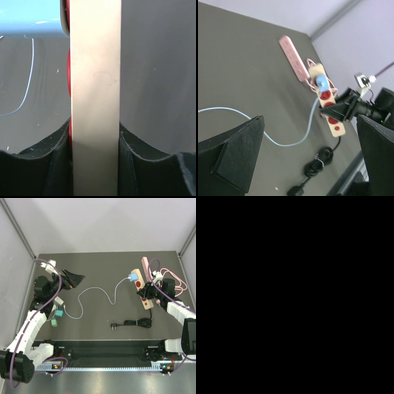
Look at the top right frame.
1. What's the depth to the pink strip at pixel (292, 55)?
67.0 cm, roughly.
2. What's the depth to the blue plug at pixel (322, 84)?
44.2 cm, roughly.
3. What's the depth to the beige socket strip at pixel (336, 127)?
52.0 cm, roughly.
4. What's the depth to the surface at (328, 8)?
78.4 cm, roughly.
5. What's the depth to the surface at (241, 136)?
10.6 cm, roughly.
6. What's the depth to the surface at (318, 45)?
96.0 cm, roughly.
